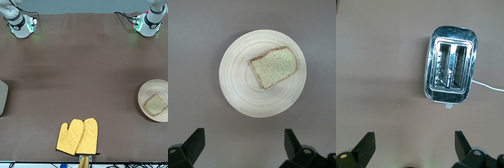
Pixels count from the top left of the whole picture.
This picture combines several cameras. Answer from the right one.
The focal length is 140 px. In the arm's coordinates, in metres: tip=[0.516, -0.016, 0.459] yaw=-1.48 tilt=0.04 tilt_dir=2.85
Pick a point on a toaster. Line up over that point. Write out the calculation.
Toaster: pixel (451, 70)
Going straight down, the gripper lands at: (422, 82)
Error right in the image ≈ 0.097 m
Error up in the image ≈ 0.062 m
Image right, in the arm's axes = (cos(yaw), sin(yaw)) = (cos(-1.48), sin(-1.48)) = (0.091, -0.996)
Image up, in the arm's axes = (-sin(yaw), cos(yaw)) = (0.996, 0.091)
Move = error right × image right + error up × image up = 0.097 × (0.091, -0.996) + 0.062 × (0.996, 0.091) = (0.071, -0.091) m
New position = tip + move = (0.516, -0.016) + (0.071, -0.091) = (0.587, -0.107) m
Length of the move = √(0.071² + (-0.091)²) = 0.115 m
Lined up before the move (within 0.02 m)? 0.115 ≥ 0.02, so no
